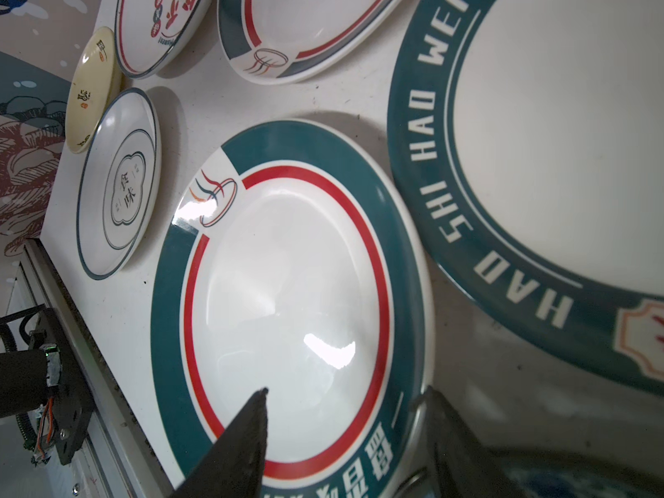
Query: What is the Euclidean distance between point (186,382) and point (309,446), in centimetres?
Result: approximately 9.5 centimetres
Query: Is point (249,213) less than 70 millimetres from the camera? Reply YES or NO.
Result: NO
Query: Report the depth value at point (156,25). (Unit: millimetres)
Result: approximately 304 millimetres
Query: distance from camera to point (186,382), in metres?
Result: approximately 0.187 metres
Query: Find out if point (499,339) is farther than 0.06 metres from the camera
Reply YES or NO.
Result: YES
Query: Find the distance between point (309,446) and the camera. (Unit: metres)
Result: approximately 0.140 metres
